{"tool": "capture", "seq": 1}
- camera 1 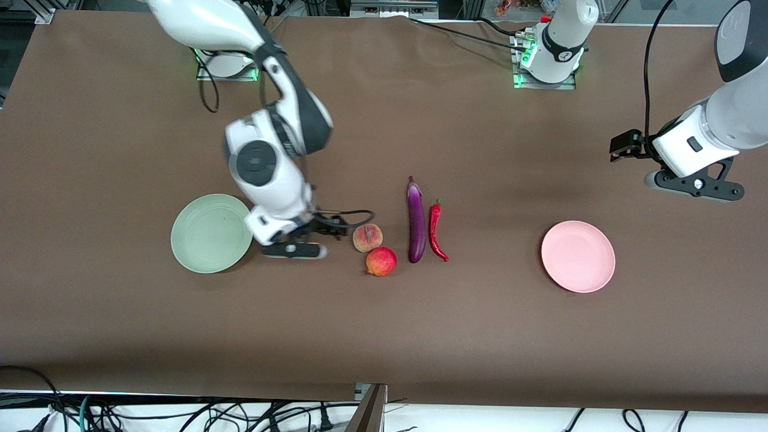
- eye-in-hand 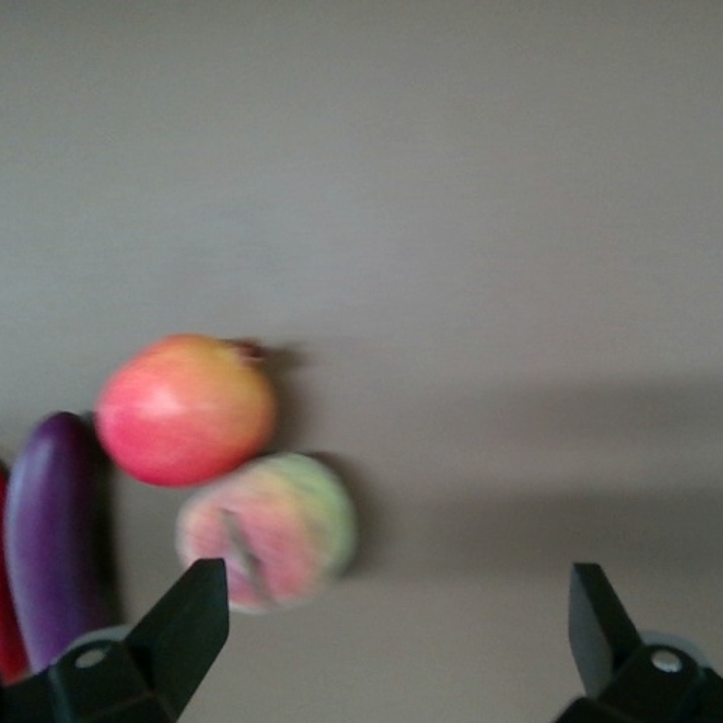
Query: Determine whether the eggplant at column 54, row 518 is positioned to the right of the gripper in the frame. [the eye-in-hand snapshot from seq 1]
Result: No.
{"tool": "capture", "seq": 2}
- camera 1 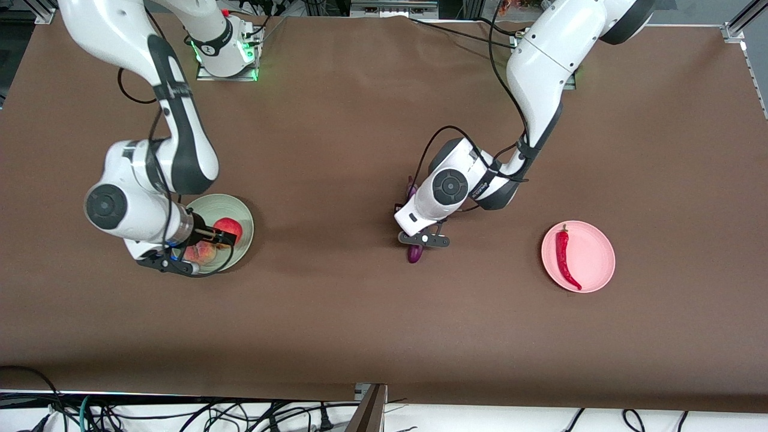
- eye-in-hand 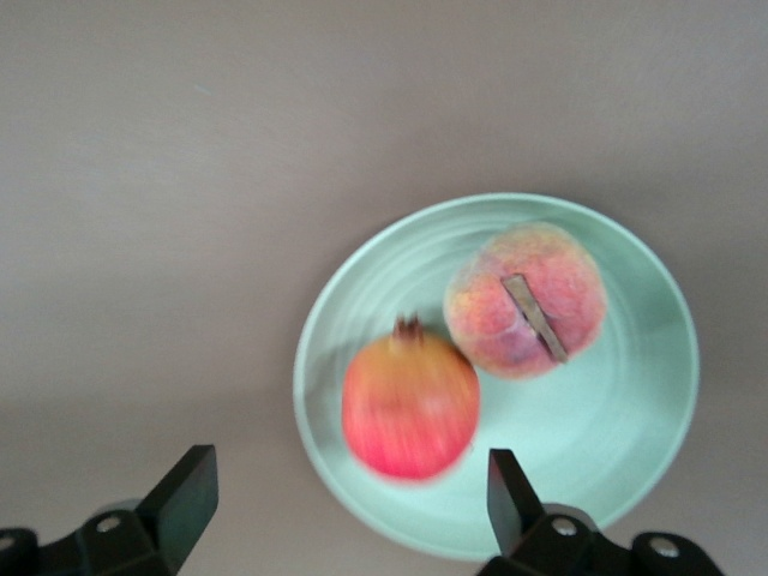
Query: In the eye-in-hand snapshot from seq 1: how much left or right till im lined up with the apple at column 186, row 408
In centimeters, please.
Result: left 10.4
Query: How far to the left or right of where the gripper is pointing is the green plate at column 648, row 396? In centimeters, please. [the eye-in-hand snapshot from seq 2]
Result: right 16.7
